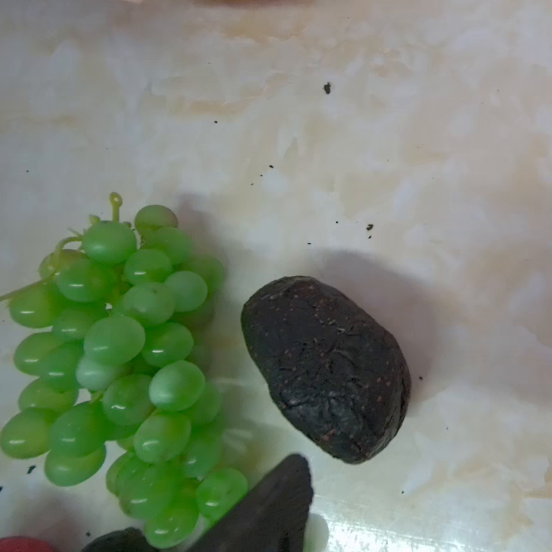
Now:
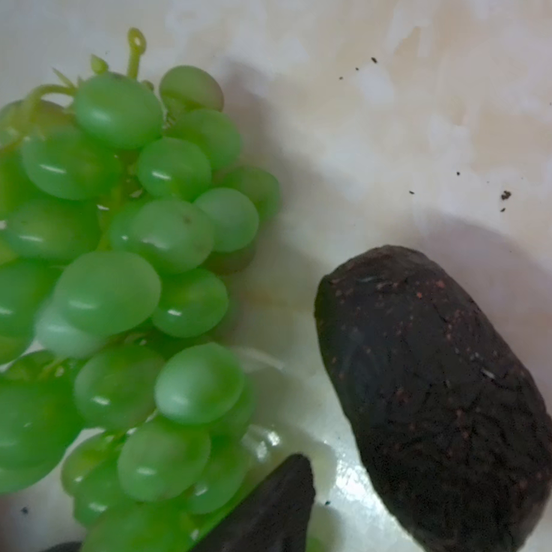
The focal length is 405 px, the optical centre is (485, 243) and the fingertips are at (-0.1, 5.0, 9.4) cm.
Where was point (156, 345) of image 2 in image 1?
[148, 372]
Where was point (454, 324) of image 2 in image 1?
[320, 308]
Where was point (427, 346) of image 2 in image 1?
[302, 323]
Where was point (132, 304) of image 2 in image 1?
[129, 346]
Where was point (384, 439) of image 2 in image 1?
[278, 381]
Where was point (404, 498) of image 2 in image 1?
[298, 414]
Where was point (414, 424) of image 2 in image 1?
[295, 367]
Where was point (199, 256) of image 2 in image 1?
[166, 313]
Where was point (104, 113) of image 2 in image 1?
[100, 245]
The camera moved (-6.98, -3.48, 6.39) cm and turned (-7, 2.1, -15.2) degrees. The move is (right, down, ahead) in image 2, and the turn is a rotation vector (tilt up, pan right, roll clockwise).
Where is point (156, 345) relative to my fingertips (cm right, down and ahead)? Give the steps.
In image 1: (148, 372)
Lens distortion: small
Corrected for the turn = (148, 372) rotated by (7, -2.1, 15.2) degrees = (112, 228)
Parallax in y = 228 − 345 = -117 px
Pixels from centre = 228 − 243 = -15 px
Depth = (focal length × move down − pixels from centre × move ahead) ÷ parallax = (405 × (-3.48) − (-15) × 6.39) ÷ (-117) = (-1409.4 − (-95.85)) ÷ (-117) = -1313.55 ÷ (-117) = 11.2 cm
Right of the camera ≈ -9.1 cm
Down from the camera ≈ 2.6 cm
From the fingertips = (right, down, depth) − fingertips = (-9.1, 2.6, 11.2) − (-0.1, 5.0, 9.4) = (-9.0, -2.4, 1.8) cm
Is that point where the fingertips would close? no
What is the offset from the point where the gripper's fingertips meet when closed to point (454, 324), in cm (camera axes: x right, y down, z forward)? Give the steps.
In image 1: (320, 308)
Lens distortion: small
Corrected for the turn = (320, 308) rotated by (7, -2.1, 15.2) degrees = (299, 211)
Parallax in x = 299 − 454 = -155 px
Pixels from centre = 299 − 485 = -186 px
Depth = (focal length × move right − pixels from centre × move ahead) ÷ parallax = (405 × (-6.98) − (-186) × 6.39) ÷ (-155) = (-2826.9 − (-1188.54)) ÷ (-155) = -1638.36 ÷ (-155) = 10.6 cm
Right of the camera = (x − centre x) × depth ÷ focal length = (454 − 485) × 10.6 ÷ 405 = -0.8 cm
Down from the camera = (y − centre y) × depth ÷ focal length = (324 − 243) × 10.6 ÷ 405 = 2.1 cm
From the fingertips = (right, down, depth) − fingertips = (-0.8, 2.1, 10.6) − (-0.1, 5.0, 9.4) = (-0.7, -2.9, 1.2) cm
Is that point where the fingertips would close? no
